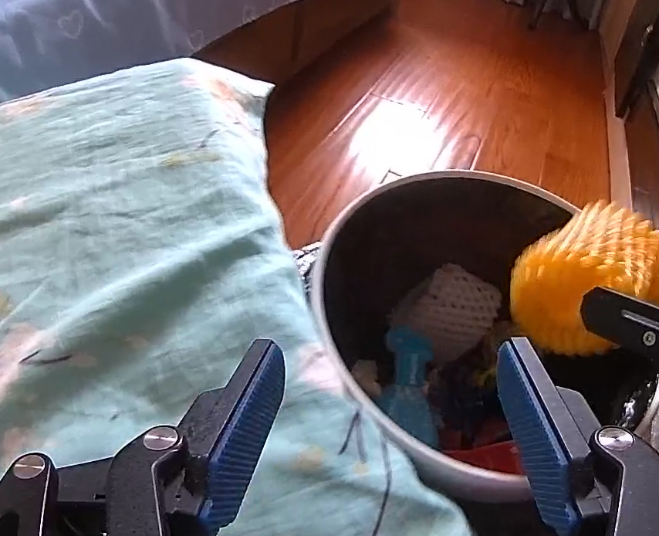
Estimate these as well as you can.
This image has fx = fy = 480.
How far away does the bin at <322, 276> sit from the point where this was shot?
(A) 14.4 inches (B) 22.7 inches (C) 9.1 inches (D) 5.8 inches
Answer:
C
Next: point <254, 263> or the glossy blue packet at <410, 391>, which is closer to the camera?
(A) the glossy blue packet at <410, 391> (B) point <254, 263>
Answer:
B
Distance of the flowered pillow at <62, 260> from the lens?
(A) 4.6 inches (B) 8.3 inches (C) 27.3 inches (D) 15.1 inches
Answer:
B
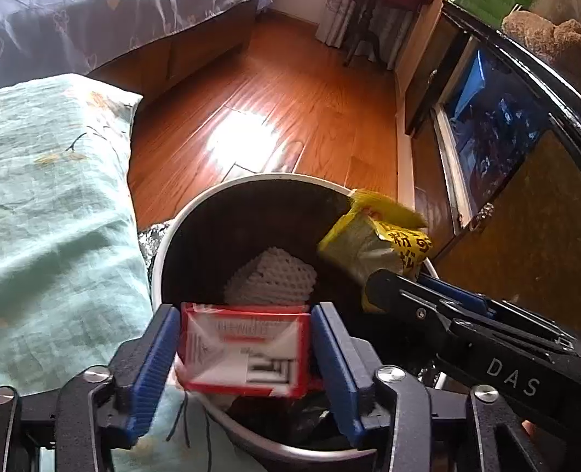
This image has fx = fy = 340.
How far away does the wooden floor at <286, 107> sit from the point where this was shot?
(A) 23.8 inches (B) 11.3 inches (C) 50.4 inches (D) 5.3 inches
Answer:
C
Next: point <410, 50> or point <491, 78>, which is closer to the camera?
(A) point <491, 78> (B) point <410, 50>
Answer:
A
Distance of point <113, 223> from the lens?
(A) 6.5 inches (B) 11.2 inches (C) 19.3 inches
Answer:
A
